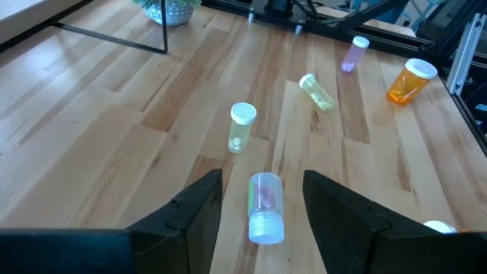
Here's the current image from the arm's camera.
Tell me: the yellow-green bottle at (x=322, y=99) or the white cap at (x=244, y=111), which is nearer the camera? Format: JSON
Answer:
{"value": "white cap"}
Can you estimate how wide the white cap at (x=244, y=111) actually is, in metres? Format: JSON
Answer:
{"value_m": 0.026}
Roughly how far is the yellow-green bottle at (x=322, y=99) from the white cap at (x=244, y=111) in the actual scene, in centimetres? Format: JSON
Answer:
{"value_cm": 17.6}
